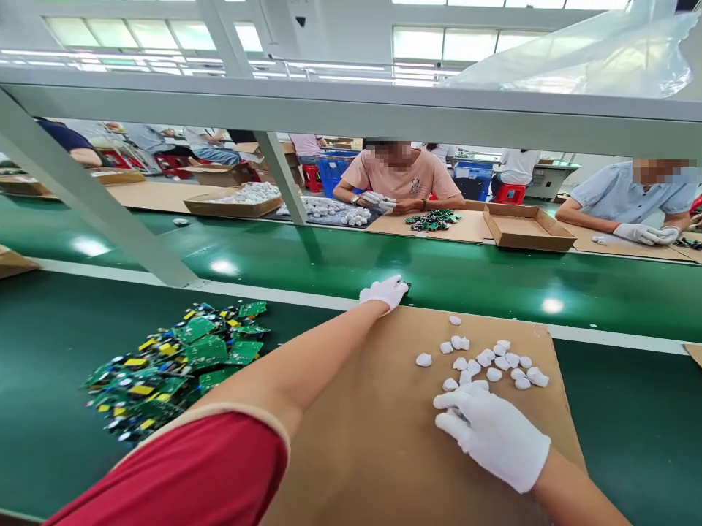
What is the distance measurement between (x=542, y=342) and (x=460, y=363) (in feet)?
0.570

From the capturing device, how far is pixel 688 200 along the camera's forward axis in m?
0.520

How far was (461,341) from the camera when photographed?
1.160 feet

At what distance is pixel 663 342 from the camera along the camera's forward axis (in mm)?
258

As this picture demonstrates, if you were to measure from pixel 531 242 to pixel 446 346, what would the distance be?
54.1 cm

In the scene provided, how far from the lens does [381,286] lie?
530mm

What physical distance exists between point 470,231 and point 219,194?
1131mm

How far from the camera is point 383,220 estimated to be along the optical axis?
94.3 centimetres

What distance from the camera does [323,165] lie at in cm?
351.8

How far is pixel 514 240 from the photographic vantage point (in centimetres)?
60.8

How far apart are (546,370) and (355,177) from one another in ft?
4.046

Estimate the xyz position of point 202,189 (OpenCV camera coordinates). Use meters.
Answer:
(-0.668, -0.470, 1.439)

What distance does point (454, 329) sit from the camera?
400mm

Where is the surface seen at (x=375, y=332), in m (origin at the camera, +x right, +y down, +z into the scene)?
(0.045, 0.175, 0.442)

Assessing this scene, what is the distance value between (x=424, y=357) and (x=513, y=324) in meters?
0.200

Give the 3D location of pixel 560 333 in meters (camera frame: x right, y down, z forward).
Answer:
(0.390, 0.184, 0.331)

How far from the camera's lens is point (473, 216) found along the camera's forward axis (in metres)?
0.929
